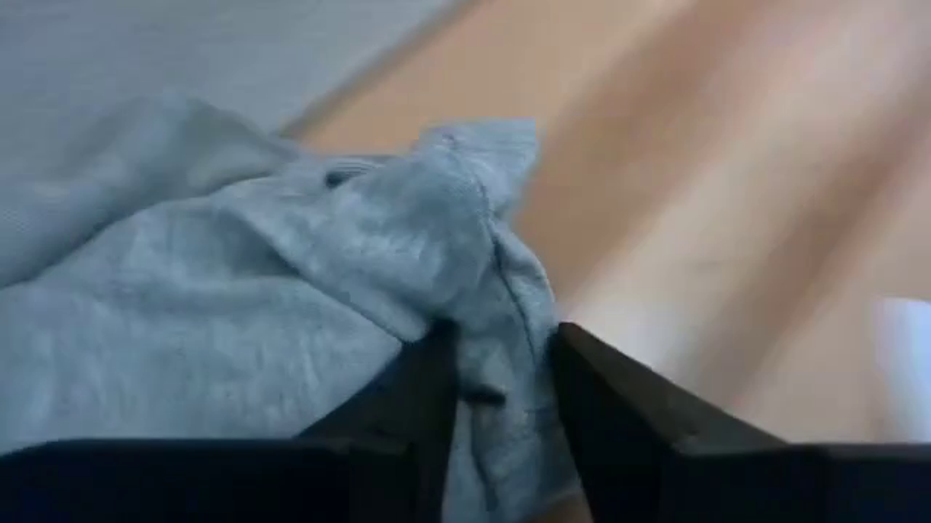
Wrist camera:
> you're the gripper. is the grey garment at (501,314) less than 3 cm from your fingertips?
yes
